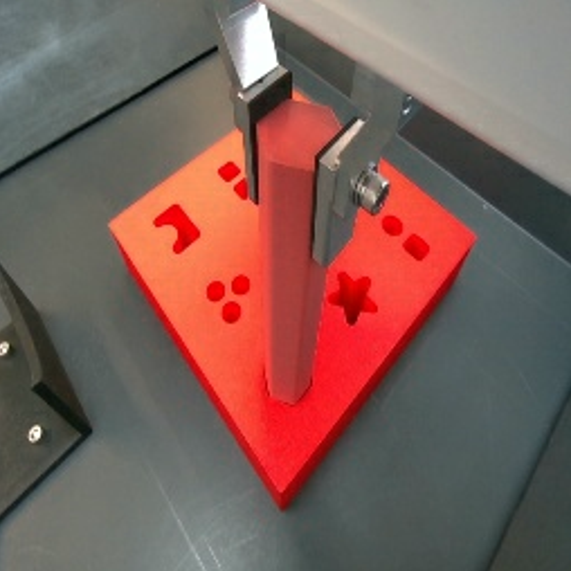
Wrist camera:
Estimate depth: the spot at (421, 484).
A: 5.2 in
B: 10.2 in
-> B
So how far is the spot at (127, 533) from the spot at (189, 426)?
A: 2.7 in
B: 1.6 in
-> A
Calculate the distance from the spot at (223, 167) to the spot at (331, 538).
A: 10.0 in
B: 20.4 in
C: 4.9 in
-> A
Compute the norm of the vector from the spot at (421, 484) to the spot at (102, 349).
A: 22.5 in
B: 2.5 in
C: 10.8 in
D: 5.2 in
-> C
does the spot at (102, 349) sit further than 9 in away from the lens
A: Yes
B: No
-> A
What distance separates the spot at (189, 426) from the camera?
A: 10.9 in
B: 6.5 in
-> A
